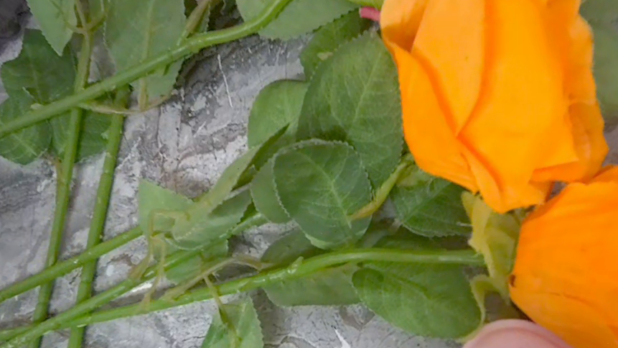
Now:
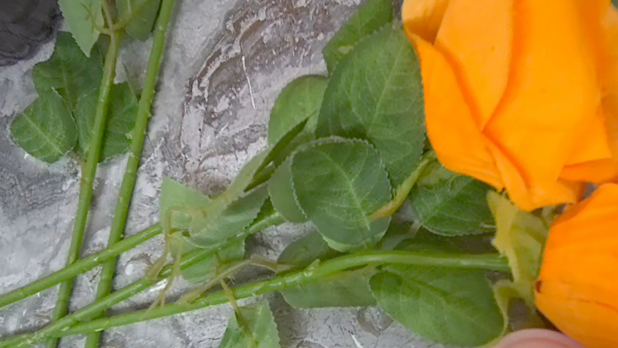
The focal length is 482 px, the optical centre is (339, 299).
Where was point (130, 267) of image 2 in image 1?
[111, 268]
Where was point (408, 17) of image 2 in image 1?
[386, 24]
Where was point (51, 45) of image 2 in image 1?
[19, 43]
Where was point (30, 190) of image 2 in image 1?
[3, 191]
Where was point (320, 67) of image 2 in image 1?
[297, 67]
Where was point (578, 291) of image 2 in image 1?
[549, 285]
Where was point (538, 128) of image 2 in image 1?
[510, 131]
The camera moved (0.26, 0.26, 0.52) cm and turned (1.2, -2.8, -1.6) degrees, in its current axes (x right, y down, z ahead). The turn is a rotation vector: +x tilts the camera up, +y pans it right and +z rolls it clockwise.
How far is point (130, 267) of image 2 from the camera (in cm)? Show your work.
Match in image 1: (111, 268)
Lens distortion: small
Without the rotation = (111, 268) rotated by (-1.2, 2.8, 1.6) degrees = (140, 273)
Parallax in x = 140 - 130 = 10 px
Pixels from centre = 140 - 339 = -199 px
Depth = (focal length * move right - pixels from centre * move ahead) / parallax = (482 * 0.26 - (-199) * 0.52) / 10 = (125.32 - (-103.48)) / 10 = 228.8 / 10 = 22.9 cm
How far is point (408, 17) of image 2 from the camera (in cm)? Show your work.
Match in image 1: (386, 24)
Lens distortion: small, but non-square pixels can throw off triangulation
Depth by eye ≈ 14.8 cm
